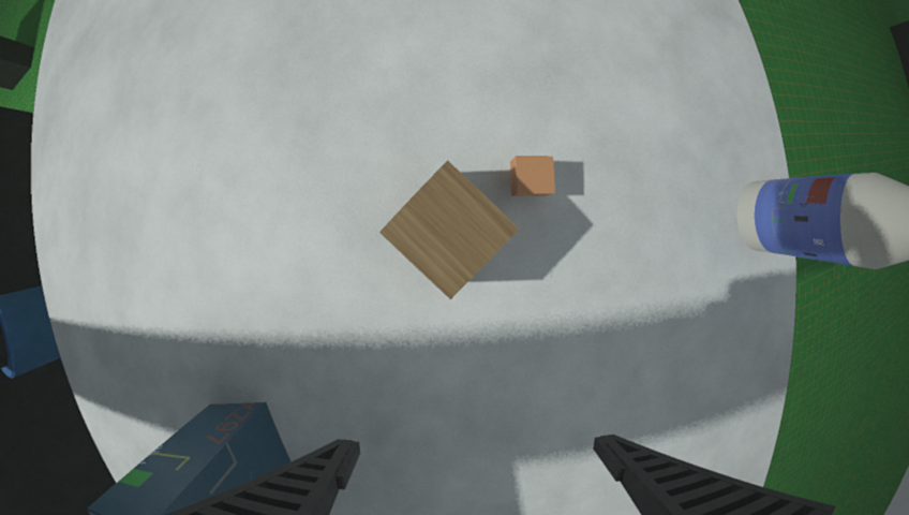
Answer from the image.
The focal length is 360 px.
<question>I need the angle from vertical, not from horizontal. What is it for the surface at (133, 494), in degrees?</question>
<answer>0°</answer>
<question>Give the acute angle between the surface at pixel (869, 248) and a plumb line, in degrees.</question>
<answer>18°</answer>
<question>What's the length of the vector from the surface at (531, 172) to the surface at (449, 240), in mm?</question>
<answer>48 mm</answer>
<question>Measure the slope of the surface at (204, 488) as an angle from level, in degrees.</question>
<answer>90°</answer>
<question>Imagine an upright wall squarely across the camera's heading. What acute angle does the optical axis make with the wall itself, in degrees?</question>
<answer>6°</answer>
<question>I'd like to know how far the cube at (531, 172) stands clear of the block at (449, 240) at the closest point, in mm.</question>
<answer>12 mm</answer>
